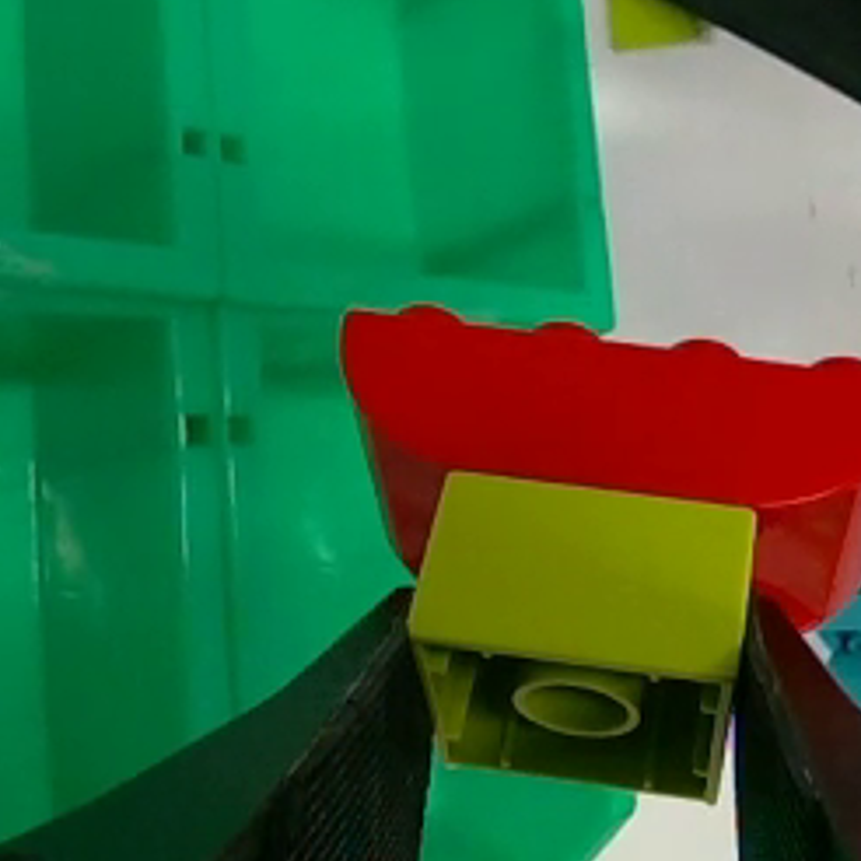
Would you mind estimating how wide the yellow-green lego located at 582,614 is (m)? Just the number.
0.031
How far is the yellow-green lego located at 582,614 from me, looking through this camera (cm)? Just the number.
12.9
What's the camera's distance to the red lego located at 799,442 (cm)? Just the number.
14.2
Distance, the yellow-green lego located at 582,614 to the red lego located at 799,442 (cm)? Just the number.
3.0
